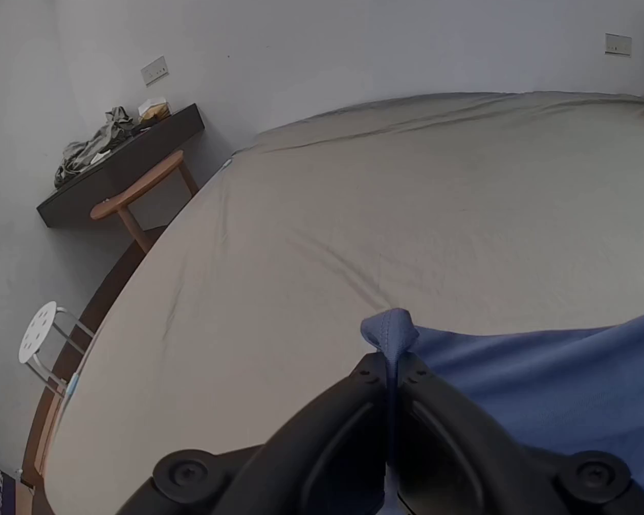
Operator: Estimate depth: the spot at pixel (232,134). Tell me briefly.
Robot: Close to 51.9 inches.
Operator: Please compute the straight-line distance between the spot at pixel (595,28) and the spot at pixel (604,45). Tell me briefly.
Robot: Estimated: 3.7 inches.
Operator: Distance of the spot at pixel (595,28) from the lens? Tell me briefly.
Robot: Estimated at 21.7 inches.
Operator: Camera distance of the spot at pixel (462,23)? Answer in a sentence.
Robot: I'd say 30.3 inches.
